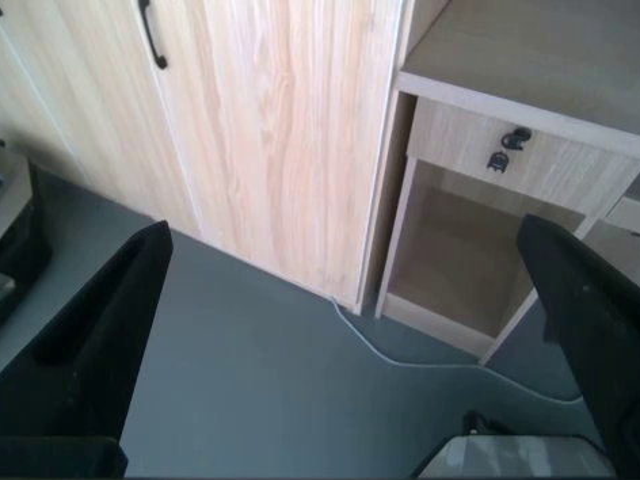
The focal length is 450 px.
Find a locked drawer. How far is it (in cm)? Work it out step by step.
Position in the image: (574, 175)
Edges: (412, 126), (623, 190)
Span in pixels = sqrt((623 - 412)**2 + (190 - 126)**2) = 220 px
True span ~ 29.0 cm
Distance = focal length * true span / span in pixels = 450 * 29.0 / 220 = 59.3 cm
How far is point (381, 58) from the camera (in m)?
0.600
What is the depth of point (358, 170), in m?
0.754
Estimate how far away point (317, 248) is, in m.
0.964
